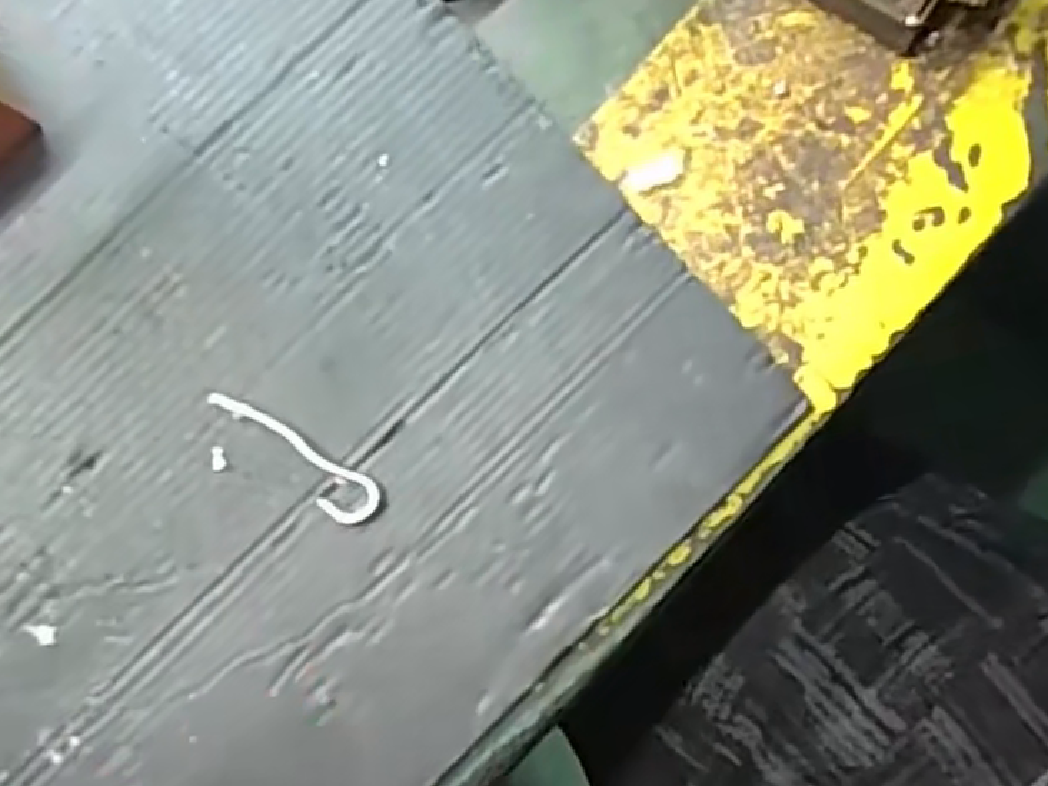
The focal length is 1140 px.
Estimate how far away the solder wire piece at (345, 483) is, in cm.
26.6
